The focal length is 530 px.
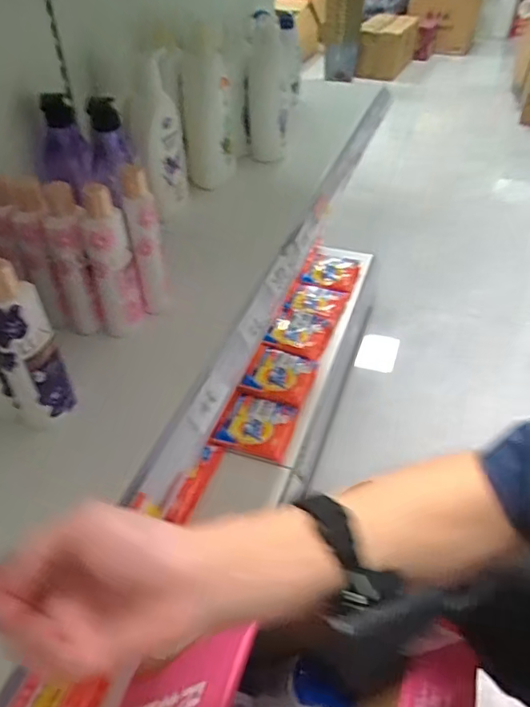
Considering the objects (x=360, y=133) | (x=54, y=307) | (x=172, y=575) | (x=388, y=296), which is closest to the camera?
(x=172, y=575)

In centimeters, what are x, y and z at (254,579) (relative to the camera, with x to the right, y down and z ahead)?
(-0.6, 12.4, 29.3)

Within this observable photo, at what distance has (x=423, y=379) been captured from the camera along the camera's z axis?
1.72 m

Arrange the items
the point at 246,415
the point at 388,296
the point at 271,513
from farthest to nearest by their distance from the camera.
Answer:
the point at 388,296, the point at 246,415, the point at 271,513

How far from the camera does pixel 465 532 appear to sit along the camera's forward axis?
345 millimetres

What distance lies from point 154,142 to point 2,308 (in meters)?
0.48

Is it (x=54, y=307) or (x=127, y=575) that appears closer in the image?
(x=127, y=575)

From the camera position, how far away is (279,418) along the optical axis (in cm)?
125.1

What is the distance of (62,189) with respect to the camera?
22.37 inches

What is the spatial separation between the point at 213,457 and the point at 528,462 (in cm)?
86.7

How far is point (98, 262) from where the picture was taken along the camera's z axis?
23.17 inches

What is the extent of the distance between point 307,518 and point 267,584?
4.7 centimetres

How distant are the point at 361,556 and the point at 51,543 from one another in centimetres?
17.7

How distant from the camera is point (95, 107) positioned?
65.8cm

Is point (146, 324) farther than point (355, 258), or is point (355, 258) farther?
point (355, 258)

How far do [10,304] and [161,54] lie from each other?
524 mm

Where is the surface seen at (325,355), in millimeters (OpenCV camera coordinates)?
(171, 6, 1511)

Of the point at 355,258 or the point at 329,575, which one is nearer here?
the point at 329,575

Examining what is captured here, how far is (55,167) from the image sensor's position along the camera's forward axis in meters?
0.74

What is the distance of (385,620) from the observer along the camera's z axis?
0.29 m

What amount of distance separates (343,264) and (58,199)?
1342 millimetres

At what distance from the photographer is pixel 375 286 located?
5.930 feet

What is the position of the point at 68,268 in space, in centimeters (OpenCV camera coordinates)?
(-21.9, -9.5, 59.6)
